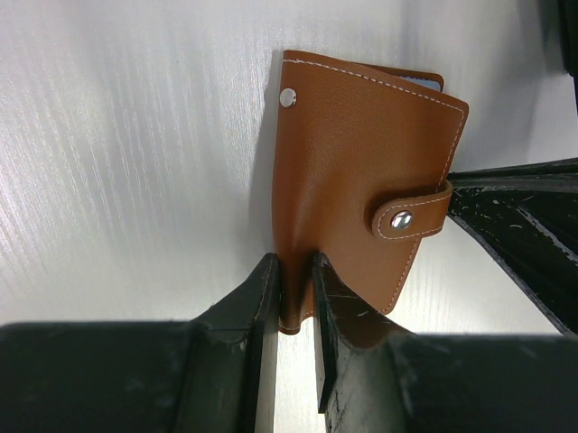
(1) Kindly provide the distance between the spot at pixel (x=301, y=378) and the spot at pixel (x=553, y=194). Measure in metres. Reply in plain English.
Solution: About 0.146 meters, straight-line.
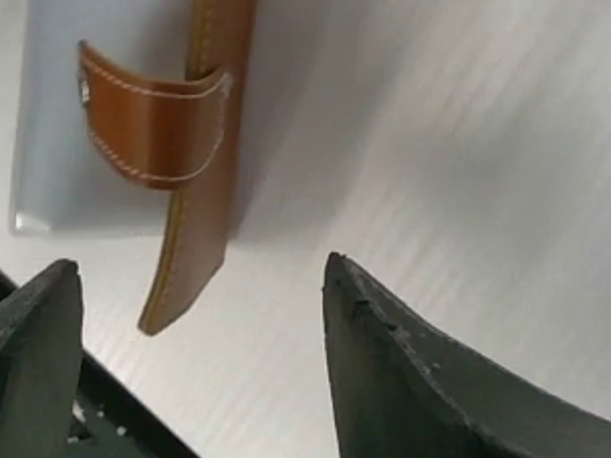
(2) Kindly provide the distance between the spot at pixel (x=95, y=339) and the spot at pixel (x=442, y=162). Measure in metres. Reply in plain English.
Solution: About 0.143 meters, straight-line.
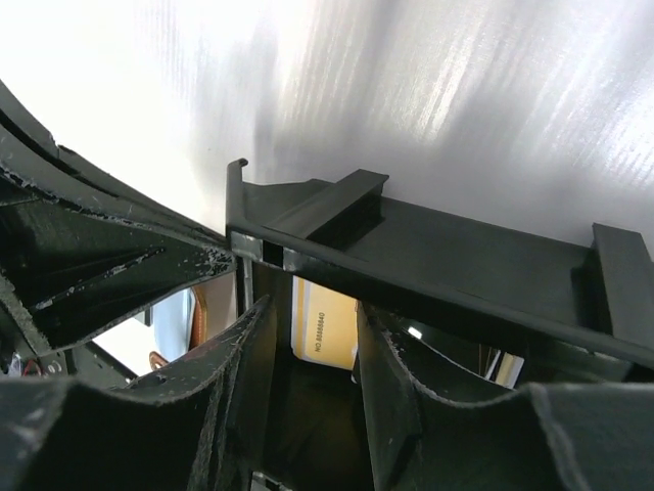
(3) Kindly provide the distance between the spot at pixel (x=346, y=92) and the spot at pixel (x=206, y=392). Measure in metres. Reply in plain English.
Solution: About 0.134 meters, straight-line.
